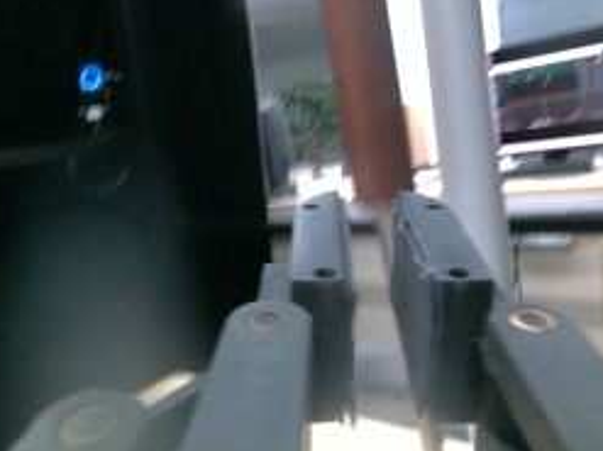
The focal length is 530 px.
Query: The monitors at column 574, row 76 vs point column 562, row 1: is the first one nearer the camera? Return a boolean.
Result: true
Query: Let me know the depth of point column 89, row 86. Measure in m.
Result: about 1.537m
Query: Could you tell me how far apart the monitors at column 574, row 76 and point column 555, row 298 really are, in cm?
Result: about 66.2cm
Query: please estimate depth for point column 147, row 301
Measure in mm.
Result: about 1693mm
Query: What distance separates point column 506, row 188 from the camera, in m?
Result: about 1.402m
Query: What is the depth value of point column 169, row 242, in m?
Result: about 1.599m
